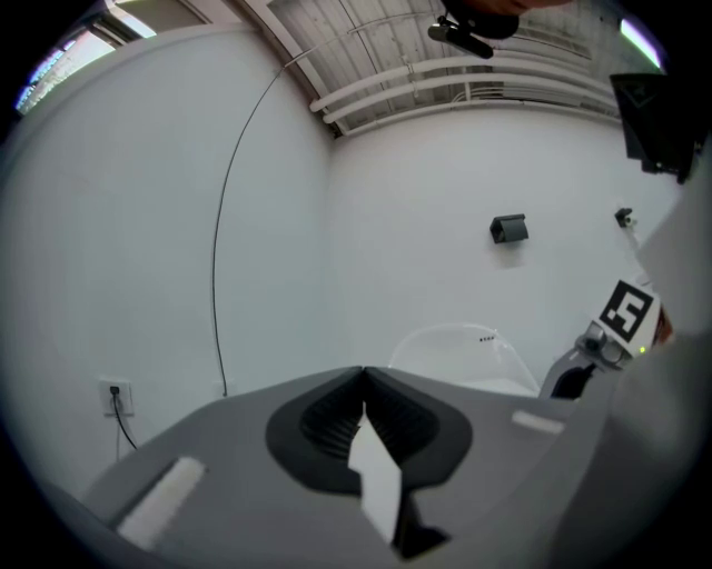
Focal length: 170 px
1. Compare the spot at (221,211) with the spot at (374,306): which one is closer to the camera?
spot at (221,211)
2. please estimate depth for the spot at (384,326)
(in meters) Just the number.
0.971
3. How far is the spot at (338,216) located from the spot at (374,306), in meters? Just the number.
0.762
